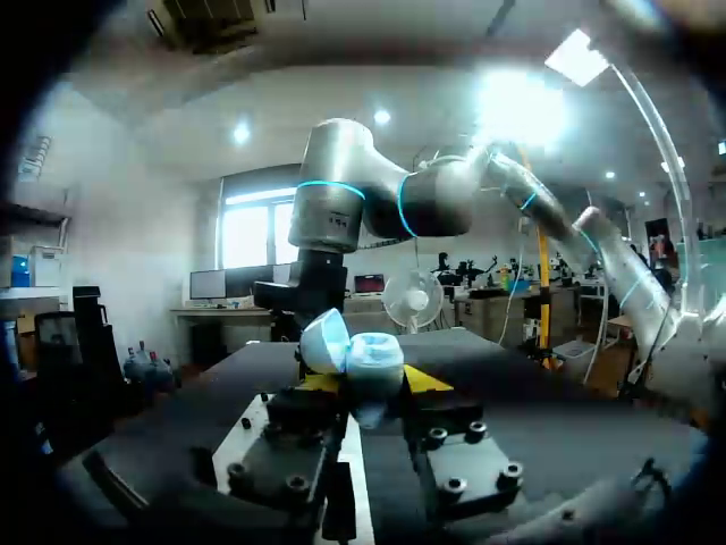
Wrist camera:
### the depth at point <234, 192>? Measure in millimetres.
Around 2765 mm.

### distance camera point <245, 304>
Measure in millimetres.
Close to 2085 mm.

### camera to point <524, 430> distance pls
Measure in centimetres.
Depth: 18.2 cm.

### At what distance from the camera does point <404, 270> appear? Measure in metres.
About 1.307 m from the camera.

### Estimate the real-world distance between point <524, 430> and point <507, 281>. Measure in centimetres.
174.3 cm or so.

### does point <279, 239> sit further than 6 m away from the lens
no

